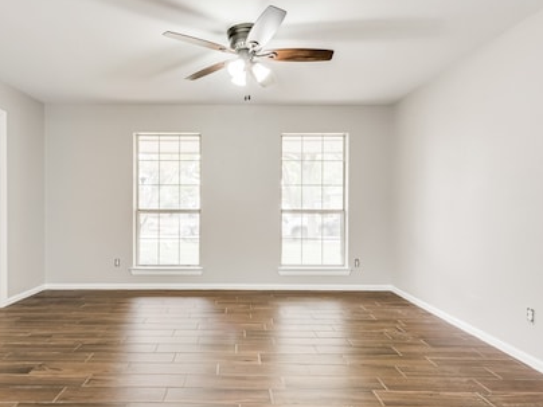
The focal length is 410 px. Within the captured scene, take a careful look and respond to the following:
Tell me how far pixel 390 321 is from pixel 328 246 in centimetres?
176

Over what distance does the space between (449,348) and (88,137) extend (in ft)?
15.7

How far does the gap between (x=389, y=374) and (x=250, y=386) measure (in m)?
0.94

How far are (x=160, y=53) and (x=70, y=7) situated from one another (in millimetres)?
926

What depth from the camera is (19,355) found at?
9.35ft

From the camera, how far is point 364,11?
2900 millimetres

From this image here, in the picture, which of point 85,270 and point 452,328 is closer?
point 452,328

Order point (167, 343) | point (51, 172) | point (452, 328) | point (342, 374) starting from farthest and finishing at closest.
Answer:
point (51, 172)
point (452, 328)
point (167, 343)
point (342, 374)

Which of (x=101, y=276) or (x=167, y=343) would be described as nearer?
(x=167, y=343)

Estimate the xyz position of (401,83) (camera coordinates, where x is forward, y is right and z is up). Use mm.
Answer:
(4658, 1411, 1321)

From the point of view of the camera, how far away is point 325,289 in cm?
550

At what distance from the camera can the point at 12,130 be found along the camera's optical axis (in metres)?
4.47

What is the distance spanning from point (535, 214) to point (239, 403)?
238 cm

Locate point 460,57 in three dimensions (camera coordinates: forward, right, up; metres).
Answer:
(3.86, 1.69, 1.32)

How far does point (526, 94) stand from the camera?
3114 millimetres

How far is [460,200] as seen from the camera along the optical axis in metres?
3.97

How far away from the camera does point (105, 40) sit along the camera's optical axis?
10.5ft

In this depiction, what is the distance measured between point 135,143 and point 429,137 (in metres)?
3.63

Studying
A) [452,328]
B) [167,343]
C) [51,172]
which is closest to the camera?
[167,343]

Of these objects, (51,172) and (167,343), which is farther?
(51,172)

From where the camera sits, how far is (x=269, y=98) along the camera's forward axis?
513 cm

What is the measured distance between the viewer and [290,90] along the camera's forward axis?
15.6 ft

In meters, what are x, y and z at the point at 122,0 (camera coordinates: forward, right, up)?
(2.61, -0.98, 1.34)
